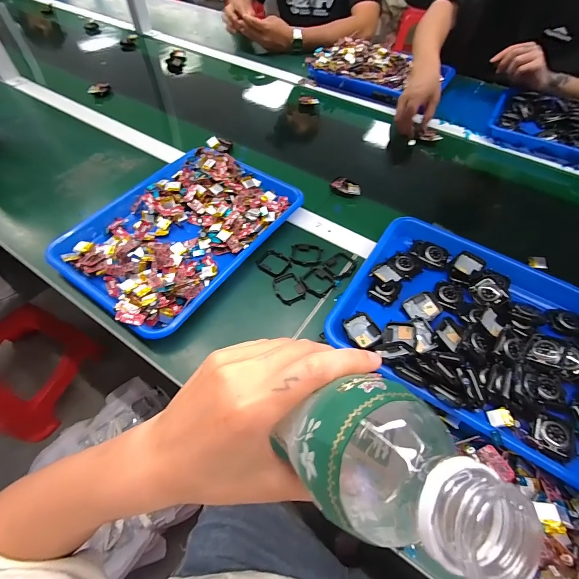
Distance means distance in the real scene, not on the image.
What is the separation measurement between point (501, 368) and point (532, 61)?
70.3 cm

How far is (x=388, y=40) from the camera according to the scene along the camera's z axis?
2.25 metres

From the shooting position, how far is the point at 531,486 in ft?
0.95

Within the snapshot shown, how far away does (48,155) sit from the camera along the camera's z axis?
0.82 m

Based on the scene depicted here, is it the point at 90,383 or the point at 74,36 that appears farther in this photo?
the point at 74,36

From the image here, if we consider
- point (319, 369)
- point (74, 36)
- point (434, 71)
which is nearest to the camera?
point (319, 369)

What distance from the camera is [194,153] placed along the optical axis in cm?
56.2

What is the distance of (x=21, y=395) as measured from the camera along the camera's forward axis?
0.96 meters

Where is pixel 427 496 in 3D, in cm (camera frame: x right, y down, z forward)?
(4.1, 6.1, 9.3)

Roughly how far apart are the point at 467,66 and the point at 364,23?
312mm

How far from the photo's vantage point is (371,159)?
1239 mm

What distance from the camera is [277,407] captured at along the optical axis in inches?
5.84

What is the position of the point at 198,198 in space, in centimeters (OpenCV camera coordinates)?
(-14.5, -14.5, 50.3)

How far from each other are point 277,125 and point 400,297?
127.3 cm

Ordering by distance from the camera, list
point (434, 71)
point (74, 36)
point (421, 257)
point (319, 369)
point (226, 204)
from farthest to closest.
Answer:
point (74, 36), point (434, 71), point (226, 204), point (421, 257), point (319, 369)

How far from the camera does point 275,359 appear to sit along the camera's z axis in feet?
0.56

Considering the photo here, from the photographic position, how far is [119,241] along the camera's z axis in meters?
0.48

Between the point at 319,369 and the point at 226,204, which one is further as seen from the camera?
the point at 226,204

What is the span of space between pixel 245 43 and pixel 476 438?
1230 mm

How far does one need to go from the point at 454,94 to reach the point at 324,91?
12.63 inches

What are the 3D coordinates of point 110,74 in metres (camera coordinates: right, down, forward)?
(-1.226, -1.478, 2.174)

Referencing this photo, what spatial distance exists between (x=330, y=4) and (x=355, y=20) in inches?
9.81

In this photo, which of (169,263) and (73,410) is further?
(73,410)
